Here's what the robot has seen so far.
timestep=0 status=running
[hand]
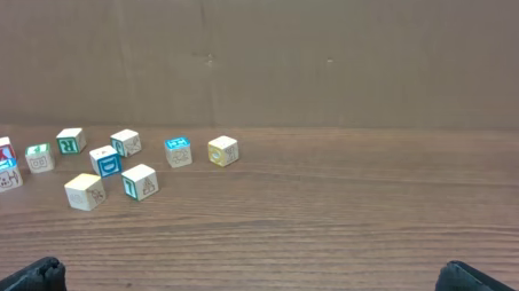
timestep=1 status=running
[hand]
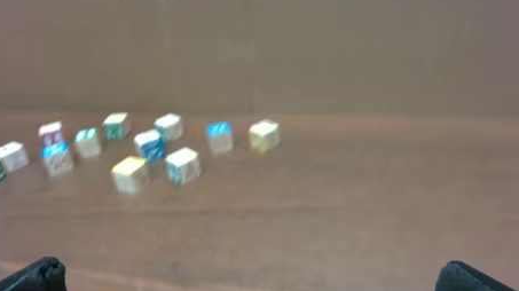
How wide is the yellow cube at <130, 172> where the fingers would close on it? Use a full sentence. The real width of the yellow cube at <130, 172> is roughly 0.043 m.
